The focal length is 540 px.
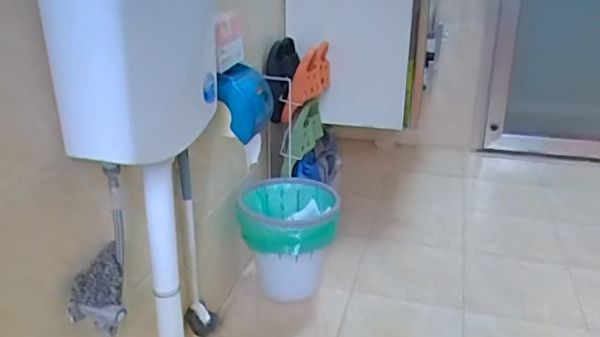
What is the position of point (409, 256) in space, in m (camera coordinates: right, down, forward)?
(0.337, 0.272, 1.662)

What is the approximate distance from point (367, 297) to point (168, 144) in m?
0.685

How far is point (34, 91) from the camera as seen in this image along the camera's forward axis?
0.686 m

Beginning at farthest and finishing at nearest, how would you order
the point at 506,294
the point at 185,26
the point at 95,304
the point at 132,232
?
the point at 506,294 > the point at 185,26 > the point at 132,232 > the point at 95,304

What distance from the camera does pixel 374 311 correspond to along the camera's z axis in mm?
1339

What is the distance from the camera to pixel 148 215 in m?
0.916

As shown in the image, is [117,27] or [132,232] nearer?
[117,27]

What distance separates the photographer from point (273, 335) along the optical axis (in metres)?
1.352

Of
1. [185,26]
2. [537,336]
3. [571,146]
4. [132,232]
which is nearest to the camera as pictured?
[132,232]

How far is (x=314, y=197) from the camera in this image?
4.781 ft

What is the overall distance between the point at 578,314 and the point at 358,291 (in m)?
0.582

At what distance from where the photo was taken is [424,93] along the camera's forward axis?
2226 mm

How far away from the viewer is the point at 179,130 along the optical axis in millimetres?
1456

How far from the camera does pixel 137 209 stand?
2.965ft

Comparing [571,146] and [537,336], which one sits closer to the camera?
[537,336]

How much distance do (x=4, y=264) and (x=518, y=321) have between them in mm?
1210

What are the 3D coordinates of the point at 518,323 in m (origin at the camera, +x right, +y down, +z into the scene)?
(0.564, 0.398, 1.386)

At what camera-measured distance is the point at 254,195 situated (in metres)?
1.423

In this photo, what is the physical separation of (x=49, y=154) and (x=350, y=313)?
0.848 meters

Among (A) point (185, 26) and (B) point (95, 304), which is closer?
(B) point (95, 304)

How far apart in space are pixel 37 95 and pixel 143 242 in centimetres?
34.4

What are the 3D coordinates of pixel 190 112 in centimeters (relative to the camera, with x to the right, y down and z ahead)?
(-28.3, -14.4, 139.2)

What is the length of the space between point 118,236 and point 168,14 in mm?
542
